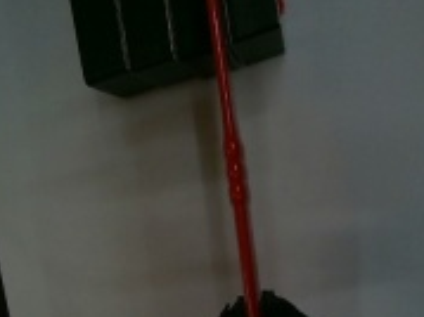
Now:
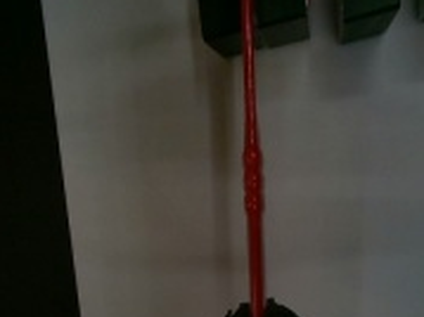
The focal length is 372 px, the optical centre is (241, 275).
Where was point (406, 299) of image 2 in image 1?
[323, 292]
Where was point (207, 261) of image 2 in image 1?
[129, 283]
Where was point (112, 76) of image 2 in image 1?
[21, 115]
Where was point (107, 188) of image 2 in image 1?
[28, 225]
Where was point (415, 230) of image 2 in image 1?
[323, 222]
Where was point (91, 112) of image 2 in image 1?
[4, 153]
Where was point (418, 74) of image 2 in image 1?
[306, 68]
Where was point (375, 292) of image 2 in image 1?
[292, 290]
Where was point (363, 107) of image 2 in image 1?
[259, 109]
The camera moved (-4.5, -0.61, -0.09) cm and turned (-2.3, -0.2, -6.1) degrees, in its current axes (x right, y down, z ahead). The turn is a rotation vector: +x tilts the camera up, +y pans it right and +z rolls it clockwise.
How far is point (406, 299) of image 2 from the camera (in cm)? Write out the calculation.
Same point in image 1: (323, 292)
Lens distortion: small, but non-square pixels can throw off triangulation
Depth ≈ 19.9 cm
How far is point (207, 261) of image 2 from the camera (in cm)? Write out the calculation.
Same point in image 1: (129, 283)
Lens distortion: small
Corrected for the turn = (129, 283) rotated by (2.3, 0.2, 6.1) degrees = (131, 256)
Shift in x = 131 − 207 = -76 px
Pixels from centre = 131 − 241 = -110 px
Depth = (focal length × move right − pixels from centre × move ahead) ÷ shift = (372 × (-4.5) − (-110) × (-0.09)) ÷ (-76) = (-1674 − 9.9) ÷ (-76) = -1683.9 ÷ (-76) = 22.2 cm
